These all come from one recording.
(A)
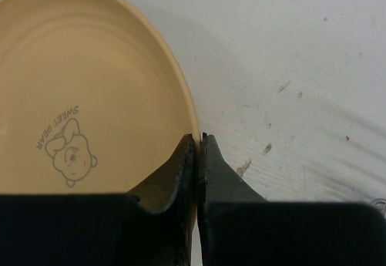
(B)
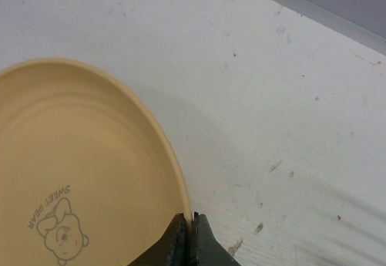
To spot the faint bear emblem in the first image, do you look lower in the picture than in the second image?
No

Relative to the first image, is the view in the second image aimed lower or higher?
Higher

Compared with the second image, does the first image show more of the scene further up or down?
Down

